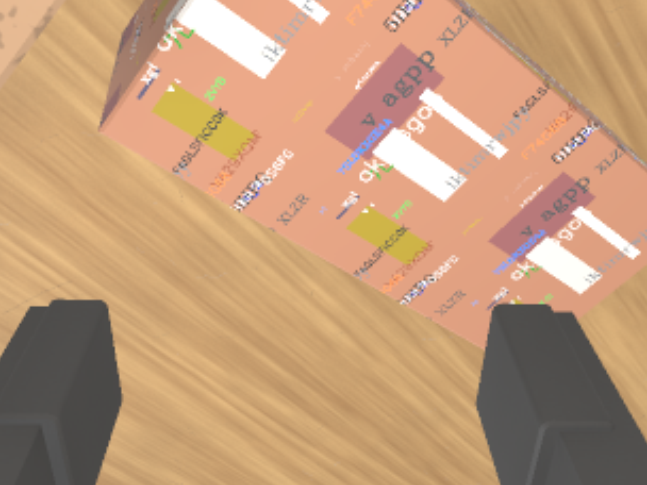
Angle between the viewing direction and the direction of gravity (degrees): 38
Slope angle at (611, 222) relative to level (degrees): 0
